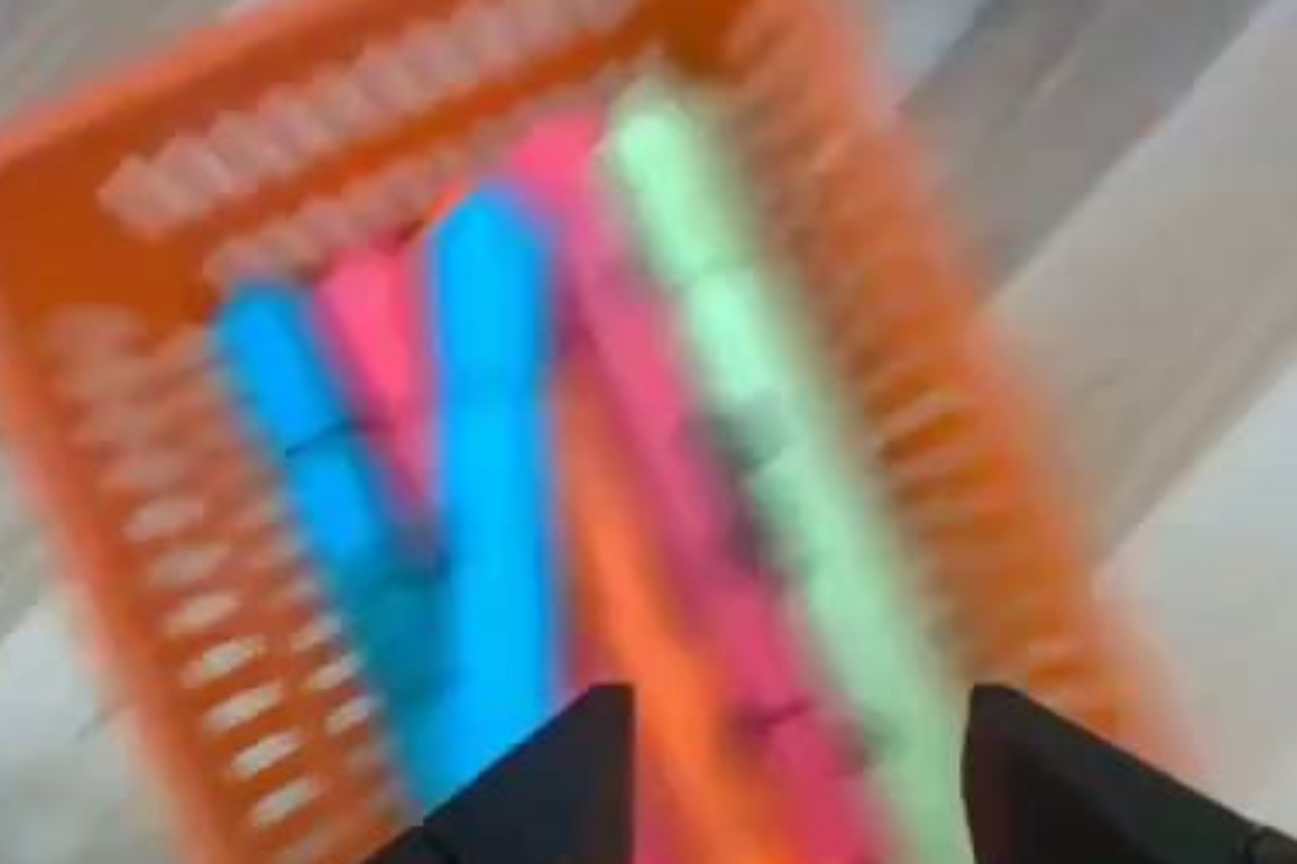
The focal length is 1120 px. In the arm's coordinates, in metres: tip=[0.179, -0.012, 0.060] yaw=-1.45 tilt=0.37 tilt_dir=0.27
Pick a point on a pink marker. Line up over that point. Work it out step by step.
Pink marker: at (792, 728)
Going straight down, the gripper lands at: (800, 693)
Gap right in the image ≈ -0.002 m
Gap up in the image ≈ -0.006 m
Image right, in the arm's axes = (cos(yaw), sin(yaw)) = (cos(-1.45), sin(-1.45)) = (0.121, -0.993)
Image up, in the arm's axes = (-sin(yaw), cos(yaw)) = (0.993, 0.121)
Move = gap right × image right + gap up × image up = -0.002 × (0.121, -0.993) + (-0.006) × (0.993, 0.121) = (-0.006, 0.001) m
Target = tip + move = (0.179, -0.012) + (-0.006, 0.001) = (0.173, -0.011) m
Length of the move = √((-0.006)² + 0.001²) = 0.006 m
Lined up to begin with (within 0.02 m)? 0.006 < 0.02, so yes
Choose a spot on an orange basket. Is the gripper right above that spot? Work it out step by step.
Orange basket: at (280, 142)
Going straight down, the gripper lands at: (800, 693)
Gap right in the image ≈ -0.073 m
Gap up in the image ≈ 0.077 m
Image right, in the arm's axes = (cos(yaw), sin(yaw)) = (cos(-1.45), sin(-1.45)) = (0.121, -0.993)
Image up, in the arm's axes = (-sin(yaw), cos(yaw)) = (0.993, 0.121)
Move = gap right × image right + gap up × image up = -0.073 × (0.121, -0.993) + 0.077 × (0.993, 0.121) = (0.068, 0.082) m
Target = tip + move = (0.179, -0.012) + (0.068, 0.082) = (0.247, 0.070) m
Length of the move = √(0.068² + 0.082²) = 0.107 m
Lined up (within 0.02 m)? 0.107 ≥ 0.02, so no
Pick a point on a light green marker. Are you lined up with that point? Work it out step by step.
Light green marker: at (672, 170)
Going straight down, the gripper lands at: (800, 693)
Gap right in the image ≈ -0.016 m
Gap up in the image ≈ 0.067 m
Image right, in the arm's axes = (cos(yaw), sin(yaw)) = (cos(-1.45), sin(-1.45)) = (0.121, -0.993)
Image up, in the arm's axes = (-sin(yaw), cos(yaw)) = (0.993, 0.121)
Move = gap right × image right + gap up × image up = -0.016 × (0.121, -0.993) + 0.067 × (0.993, 0.121) = (0.065, 0.024) m
Target = tip + move = (0.179, -0.012) + (0.065, 0.024) = (0.244, 0.012) m
Length of the move = √(0.065² + 0.024²) = 0.069 m
Lined up (within 0.02 m)? 0.069 ≥ 0.02, so no
